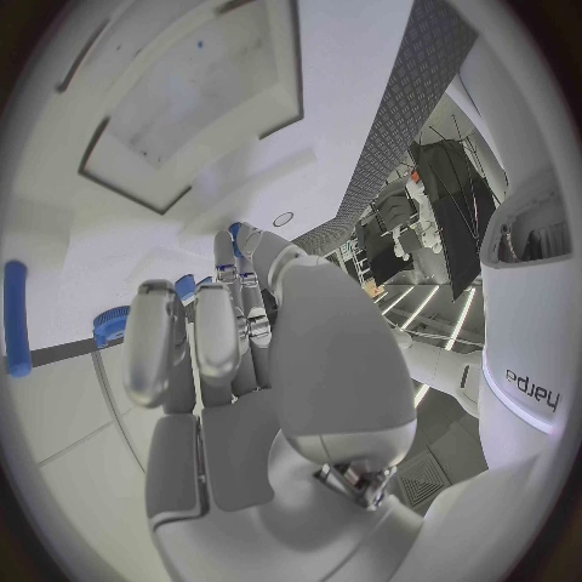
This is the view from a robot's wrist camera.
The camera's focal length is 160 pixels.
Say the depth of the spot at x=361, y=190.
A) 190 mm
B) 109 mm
A

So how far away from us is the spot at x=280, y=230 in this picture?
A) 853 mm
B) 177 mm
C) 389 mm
B

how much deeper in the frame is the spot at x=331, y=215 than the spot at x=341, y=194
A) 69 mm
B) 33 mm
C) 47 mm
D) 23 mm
C

